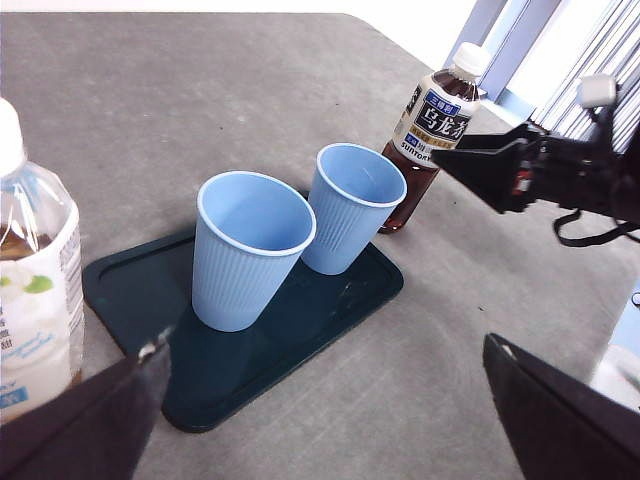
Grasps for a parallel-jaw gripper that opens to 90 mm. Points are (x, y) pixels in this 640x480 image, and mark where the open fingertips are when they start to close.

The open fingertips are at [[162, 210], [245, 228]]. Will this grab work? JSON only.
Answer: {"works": true}

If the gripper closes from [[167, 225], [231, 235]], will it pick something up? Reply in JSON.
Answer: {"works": true}

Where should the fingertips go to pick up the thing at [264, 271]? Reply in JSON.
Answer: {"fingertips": [[181, 249], [307, 277]]}

